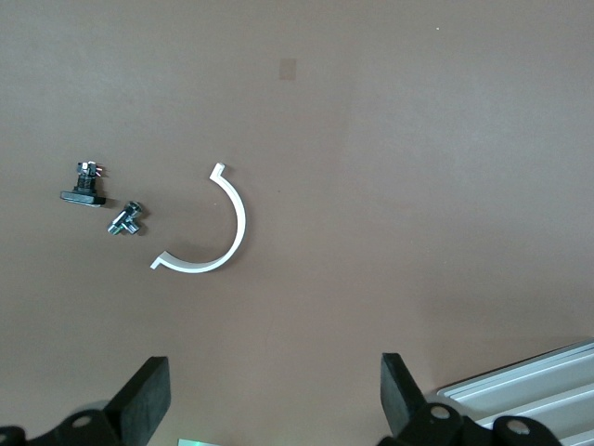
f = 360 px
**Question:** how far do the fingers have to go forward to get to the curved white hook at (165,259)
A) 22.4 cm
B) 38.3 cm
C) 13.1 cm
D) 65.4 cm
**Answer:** B) 38.3 cm

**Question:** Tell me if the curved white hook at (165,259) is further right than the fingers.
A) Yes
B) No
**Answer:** B) No

